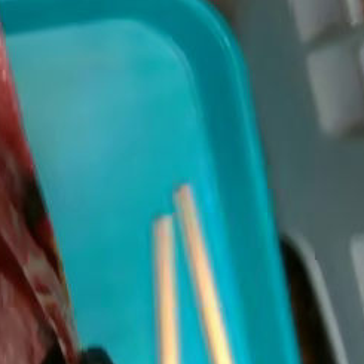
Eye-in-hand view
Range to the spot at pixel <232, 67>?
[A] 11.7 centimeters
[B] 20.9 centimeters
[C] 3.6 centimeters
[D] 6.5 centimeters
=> B
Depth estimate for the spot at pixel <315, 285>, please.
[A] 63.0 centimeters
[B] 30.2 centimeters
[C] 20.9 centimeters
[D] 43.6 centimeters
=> C
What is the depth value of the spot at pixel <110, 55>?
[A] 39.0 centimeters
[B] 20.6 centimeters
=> B
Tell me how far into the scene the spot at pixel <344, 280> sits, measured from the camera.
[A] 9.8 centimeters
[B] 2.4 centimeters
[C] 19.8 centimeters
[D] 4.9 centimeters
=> C
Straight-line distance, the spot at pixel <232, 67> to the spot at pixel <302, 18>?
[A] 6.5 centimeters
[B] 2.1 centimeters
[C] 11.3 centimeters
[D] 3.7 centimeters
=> D
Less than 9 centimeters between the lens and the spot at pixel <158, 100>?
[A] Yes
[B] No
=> B
